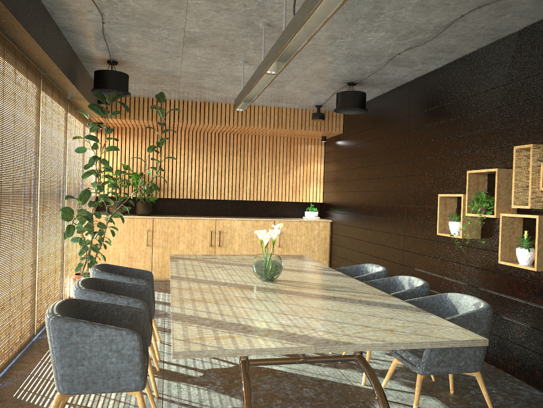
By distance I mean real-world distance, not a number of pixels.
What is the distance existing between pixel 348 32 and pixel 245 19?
1110 millimetres

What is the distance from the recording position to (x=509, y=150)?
485 centimetres

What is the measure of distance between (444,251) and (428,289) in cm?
160

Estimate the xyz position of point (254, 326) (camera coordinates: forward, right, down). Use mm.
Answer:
(2874, -105, 747)

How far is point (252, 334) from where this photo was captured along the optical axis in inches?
106

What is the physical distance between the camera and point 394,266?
7.23 meters

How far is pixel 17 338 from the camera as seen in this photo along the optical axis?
4.79m

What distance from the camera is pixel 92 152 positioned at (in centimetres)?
905

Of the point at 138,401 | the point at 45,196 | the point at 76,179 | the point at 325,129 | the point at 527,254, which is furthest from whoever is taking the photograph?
the point at 325,129

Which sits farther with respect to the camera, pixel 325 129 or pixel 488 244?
pixel 325 129

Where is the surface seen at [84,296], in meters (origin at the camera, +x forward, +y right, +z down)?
(3.84, -1.53, 0.75)

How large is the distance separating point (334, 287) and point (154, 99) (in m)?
5.92

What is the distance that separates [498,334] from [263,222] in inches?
218

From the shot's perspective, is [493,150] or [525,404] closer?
[525,404]

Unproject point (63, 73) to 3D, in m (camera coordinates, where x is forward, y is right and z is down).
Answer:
(5.43, -2.40, -1.50)

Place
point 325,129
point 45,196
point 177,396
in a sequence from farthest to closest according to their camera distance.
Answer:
point 325,129
point 45,196
point 177,396

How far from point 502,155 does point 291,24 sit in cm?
286

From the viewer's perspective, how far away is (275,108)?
9227 mm

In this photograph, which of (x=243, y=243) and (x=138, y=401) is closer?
(x=138, y=401)

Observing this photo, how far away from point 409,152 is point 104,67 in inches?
180

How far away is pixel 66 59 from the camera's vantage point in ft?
18.2

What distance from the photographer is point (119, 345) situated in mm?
3010

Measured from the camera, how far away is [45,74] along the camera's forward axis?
5487mm
